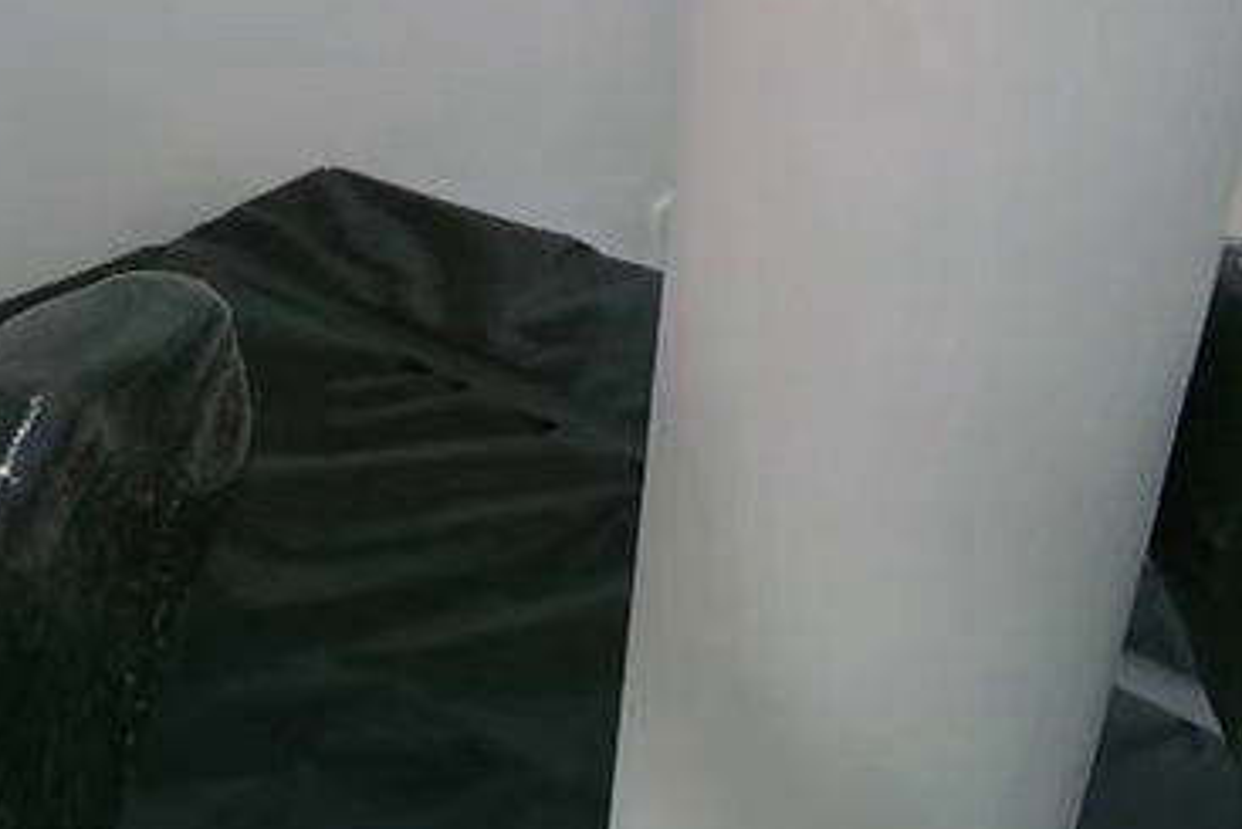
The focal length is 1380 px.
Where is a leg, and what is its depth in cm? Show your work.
Pixel: (949, 269)
Opposite edges: (675, 196), (1221, 251)
Apparent span = √((1221 − 675)² + (251 − 196)²) = 549 px
Physical span ≈ 3.1 cm
Depth = focal length × physical span ÷ apparent span = 1380 × 3.1 ÷ 549 = 7.8 cm
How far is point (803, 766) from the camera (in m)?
0.081
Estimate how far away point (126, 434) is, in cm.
7.5
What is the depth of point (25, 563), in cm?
6.3
